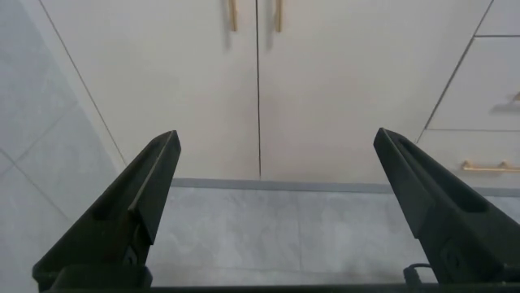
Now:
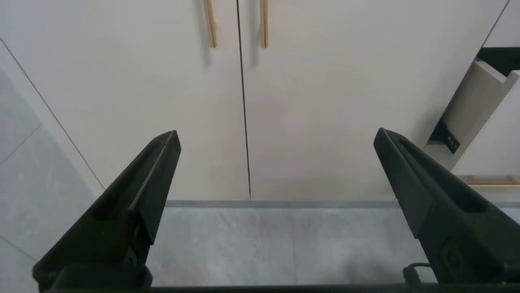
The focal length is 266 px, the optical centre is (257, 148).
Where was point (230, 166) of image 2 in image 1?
[243, 145]
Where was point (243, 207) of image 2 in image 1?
[252, 190]
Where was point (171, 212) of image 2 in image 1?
[185, 191]
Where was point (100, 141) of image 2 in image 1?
[127, 118]
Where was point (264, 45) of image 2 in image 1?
[278, 30]
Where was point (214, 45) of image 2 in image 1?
[234, 29]
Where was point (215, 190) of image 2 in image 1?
[228, 169]
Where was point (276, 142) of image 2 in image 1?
[286, 123]
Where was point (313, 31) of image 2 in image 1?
[321, 18]
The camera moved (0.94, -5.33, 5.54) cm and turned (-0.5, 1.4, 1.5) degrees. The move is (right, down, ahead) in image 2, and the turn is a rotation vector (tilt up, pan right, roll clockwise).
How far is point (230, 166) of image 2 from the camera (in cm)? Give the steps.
Match in image 1: (243, 145)
Lens distortion: small
Corrected for the turn = (243, 145) rotated by (0.5, -1.4, -1.5) degrees = (236, 143)
Shift in y = 143 - 166 = -23 px
Pixels from centre = 143 - 148 = -5 px
Depth = (focal length * move down - pixels from centre * move ahead) / shift = (266 * (-5.33) - (-5) * 5.54) / (-23) = (-1417.78 - (-27.7)) / (-23) = -1390.08 / (-23) = 60.4 cm
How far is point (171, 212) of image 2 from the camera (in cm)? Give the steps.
Match in image 1: (185, 191)
Lens distortion: small
Corrected for the turn = (185, 191) rotated by (0.5, -1.4, -1.5) degrees = (179, 191)
Shift in y = 191 - 212 = -21 px
Pixels from centre = 191 - 148 = 43 px
Depth = (focal length * move down - pixels from centre * move ahead) / shift = (266 * (-5.33) - 43 * 5.54) / (-21) = (-1417.78 - 238.22) / (-21) = -1656 / (-21) = 78.9 cm
